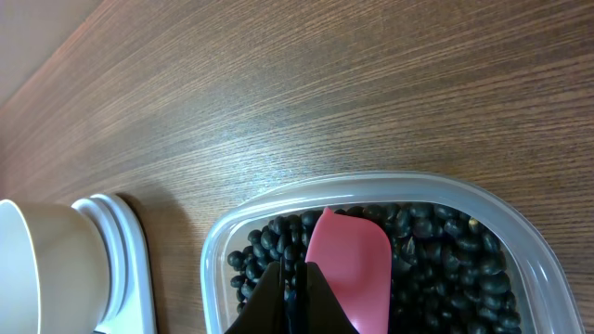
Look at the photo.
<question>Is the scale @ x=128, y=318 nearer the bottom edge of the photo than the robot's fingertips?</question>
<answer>Yes.</answer>
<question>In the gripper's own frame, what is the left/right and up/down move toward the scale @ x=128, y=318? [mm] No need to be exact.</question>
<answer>left by 175 and down by 206</answer>
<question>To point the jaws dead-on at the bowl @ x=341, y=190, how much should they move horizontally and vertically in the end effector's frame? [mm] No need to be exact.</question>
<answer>right by 20 and up by 9</answer>
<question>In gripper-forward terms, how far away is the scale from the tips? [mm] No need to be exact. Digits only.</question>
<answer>146</answer>
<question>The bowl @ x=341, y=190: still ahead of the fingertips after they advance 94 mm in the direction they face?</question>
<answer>No.</answer>
